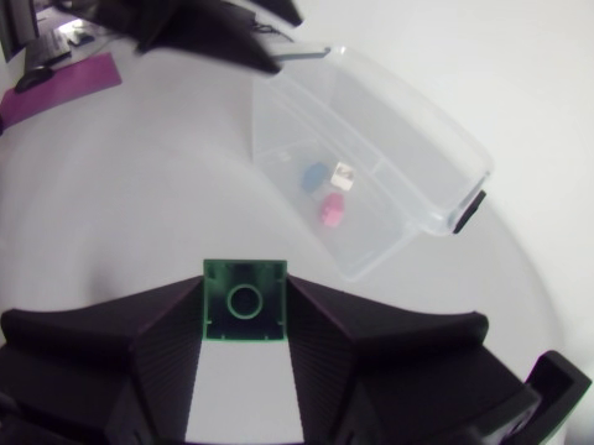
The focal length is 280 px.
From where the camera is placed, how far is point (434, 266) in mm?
389

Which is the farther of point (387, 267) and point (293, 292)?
point (387, 267)

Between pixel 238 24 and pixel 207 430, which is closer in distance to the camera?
pixel 238 24

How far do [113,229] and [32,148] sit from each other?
27.9cm

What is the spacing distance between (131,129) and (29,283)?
0.307 metres

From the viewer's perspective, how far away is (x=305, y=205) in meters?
0.353

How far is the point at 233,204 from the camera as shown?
36.4cm

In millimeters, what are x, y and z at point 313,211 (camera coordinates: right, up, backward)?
(21, 13, -344)

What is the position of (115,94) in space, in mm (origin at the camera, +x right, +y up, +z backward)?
(-368, 269, -452)

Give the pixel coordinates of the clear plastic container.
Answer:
(422, 136)

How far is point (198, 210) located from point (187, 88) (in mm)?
323

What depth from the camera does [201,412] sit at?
0.709 ft

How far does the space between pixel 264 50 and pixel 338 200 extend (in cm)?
17.8

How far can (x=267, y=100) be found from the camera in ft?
0.971

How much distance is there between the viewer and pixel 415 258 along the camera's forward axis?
15.27 inches

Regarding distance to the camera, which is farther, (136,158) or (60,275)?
(136,158)

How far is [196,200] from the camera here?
0.353 meters

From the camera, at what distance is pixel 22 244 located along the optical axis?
24.0cm
